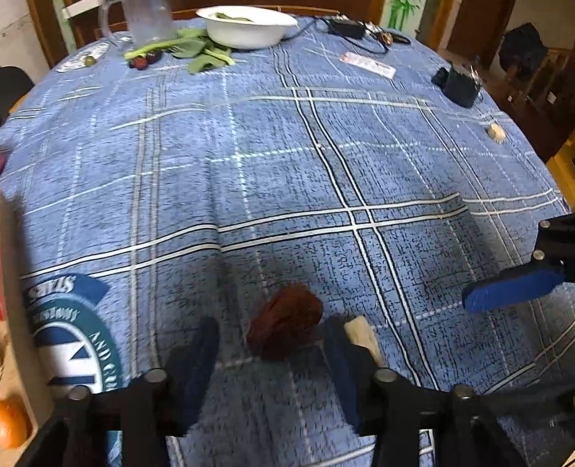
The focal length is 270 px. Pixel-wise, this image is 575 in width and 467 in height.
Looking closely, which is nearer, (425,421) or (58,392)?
(425,421)

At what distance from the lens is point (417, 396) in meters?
0.064

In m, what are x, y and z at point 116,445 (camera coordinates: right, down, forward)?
(-0.094, 0.117, 0.095)

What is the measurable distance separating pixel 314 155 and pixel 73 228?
207 mm

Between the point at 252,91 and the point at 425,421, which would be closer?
the point at 425,421

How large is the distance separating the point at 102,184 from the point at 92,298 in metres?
0.102

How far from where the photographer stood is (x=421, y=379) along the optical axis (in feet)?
0.430

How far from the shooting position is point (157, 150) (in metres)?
0.212

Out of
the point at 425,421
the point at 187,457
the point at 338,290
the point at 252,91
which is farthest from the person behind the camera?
the point at 252,91

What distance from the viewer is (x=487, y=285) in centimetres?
10.1

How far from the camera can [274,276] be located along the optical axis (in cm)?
16.2

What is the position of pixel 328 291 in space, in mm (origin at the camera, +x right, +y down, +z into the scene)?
(25, 34, 158)

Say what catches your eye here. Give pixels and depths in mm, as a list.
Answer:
- dark red dried date (286, 326): 127 mm
- blue plaid tablecloth (284, 162): 216 mm

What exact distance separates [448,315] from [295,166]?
15.8 centimetres

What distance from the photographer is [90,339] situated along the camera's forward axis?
4.99 inches

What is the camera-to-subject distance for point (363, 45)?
414mm

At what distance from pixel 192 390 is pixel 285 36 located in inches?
19.94

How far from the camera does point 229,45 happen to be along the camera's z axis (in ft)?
1.066
